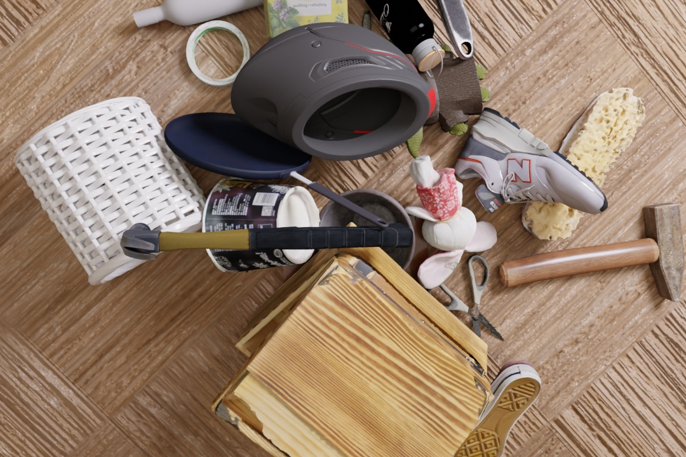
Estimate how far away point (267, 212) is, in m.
0.736
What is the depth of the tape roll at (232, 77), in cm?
87.0
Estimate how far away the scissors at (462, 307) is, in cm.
93.1
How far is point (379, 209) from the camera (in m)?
0.815
